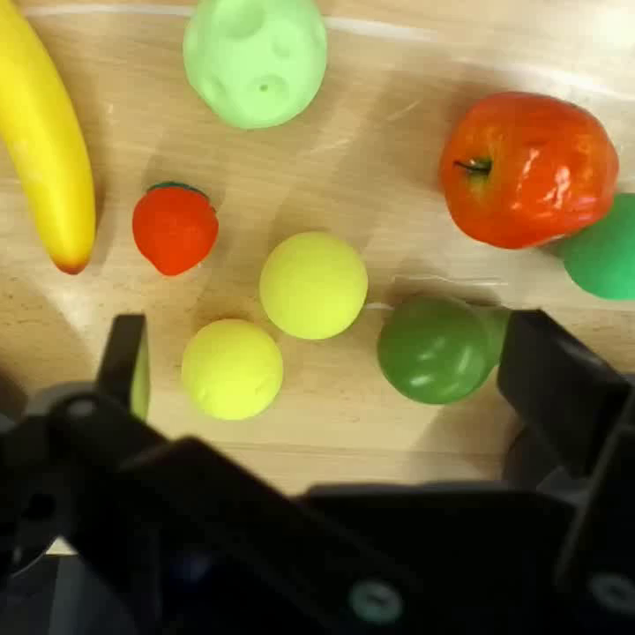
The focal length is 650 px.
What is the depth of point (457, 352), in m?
0.368
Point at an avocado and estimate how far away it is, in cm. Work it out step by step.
Location: (437, 352)
Opposite edges: (427, 404), (450, 297)
Span in the image = sqrt((450 - 427)^2 + (404 - 297)^2) = 109 px
Real span: about 6.4 cm
Depth = focal length * real span / span in the image = 650 * 6.4 / 109 = 38.2 cm
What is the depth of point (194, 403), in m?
0.417
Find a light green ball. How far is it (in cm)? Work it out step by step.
Location: (253, 63)
Opposite edges: (183, 65), (326, 65)
Span in the image = 326 - 183 = 143 px
Real span: about 6.5 cm
Depth = focal length * real span / span in the image = 650 * 6.5 / 143 = 29.5 cm
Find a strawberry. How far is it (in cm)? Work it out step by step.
Location: (175, 227)
Opposite edges: (144, 194), (205, 258)
Span in the image = sqrt((205 - 144)^2 + (258 - 194)^2) = 88 px
Real span: about 4.4 cm
Depth = focal length * real span / span in the image = 650 * 4.4 / 88 = 32.5 cm
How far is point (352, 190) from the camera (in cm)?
35.6
